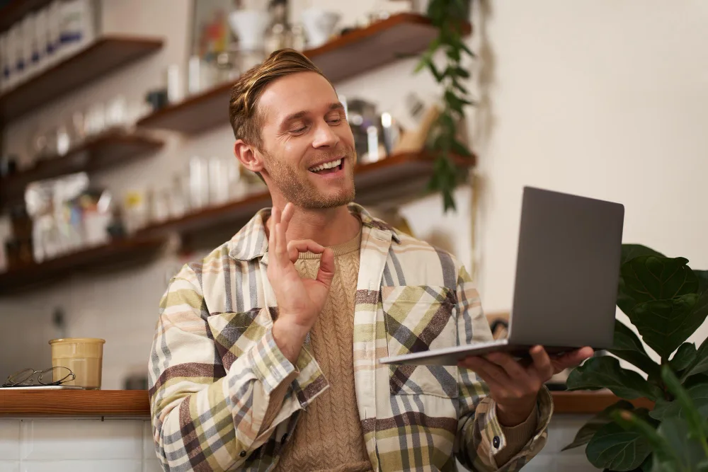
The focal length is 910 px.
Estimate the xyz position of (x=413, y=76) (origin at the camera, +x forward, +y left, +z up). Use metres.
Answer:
(3.29, -0.21, 0.58)

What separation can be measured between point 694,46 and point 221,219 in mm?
2144

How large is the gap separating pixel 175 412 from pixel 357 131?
1724 mm

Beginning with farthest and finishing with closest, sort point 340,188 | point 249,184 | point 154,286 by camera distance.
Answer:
point 154,286 > point 249,184 > point 340,188

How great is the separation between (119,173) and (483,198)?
2.50m

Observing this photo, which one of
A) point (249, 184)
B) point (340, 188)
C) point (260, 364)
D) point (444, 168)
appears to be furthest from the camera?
point (249, 184)

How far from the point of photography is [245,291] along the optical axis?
188 centimetres

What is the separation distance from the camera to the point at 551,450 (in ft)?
7.35

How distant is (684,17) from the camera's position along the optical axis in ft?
8.14

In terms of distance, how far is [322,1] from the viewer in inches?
147

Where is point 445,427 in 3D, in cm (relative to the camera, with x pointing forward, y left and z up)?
(186, -19, -39)

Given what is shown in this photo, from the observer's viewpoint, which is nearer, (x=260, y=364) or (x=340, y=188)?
(x=260, y=364)

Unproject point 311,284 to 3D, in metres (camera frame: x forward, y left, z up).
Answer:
(1.70, 0.08, -0.09)

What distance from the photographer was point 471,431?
187 cm

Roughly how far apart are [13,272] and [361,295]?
383 cm

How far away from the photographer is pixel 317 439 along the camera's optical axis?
1780mm

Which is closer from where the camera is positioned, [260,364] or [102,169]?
[260,364]

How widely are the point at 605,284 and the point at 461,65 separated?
1.75 meters

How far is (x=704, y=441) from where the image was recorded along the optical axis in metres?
1.13

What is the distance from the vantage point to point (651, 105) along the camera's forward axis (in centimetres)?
256

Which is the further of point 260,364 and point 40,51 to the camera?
point 40,51

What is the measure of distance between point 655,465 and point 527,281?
1.14 feet

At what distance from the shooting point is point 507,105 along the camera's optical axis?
3.02m
